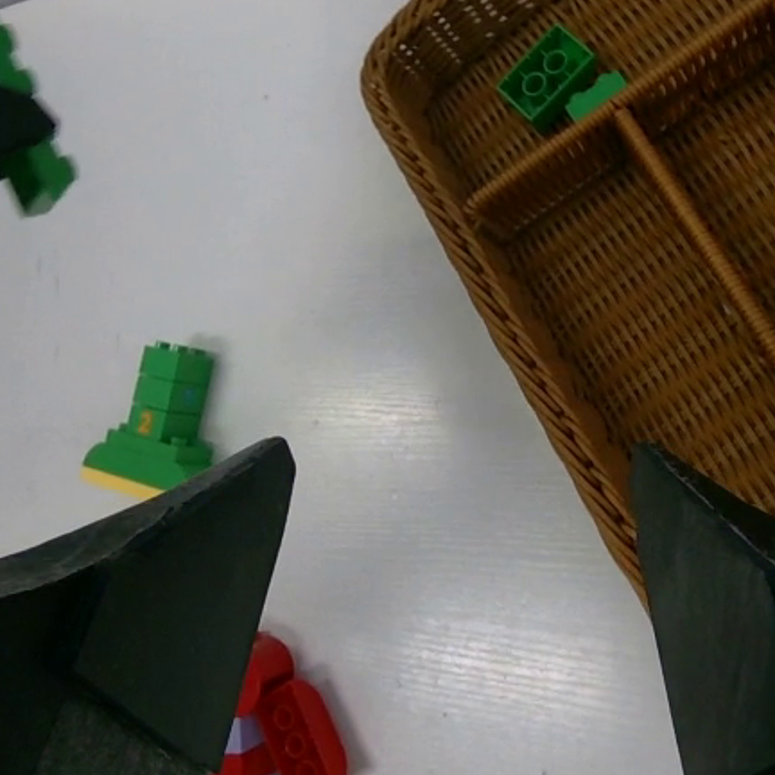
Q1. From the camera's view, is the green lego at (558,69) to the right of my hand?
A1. Yep

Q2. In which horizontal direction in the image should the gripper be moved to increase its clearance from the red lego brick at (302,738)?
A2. Right

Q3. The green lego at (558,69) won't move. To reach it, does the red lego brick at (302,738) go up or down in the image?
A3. Up

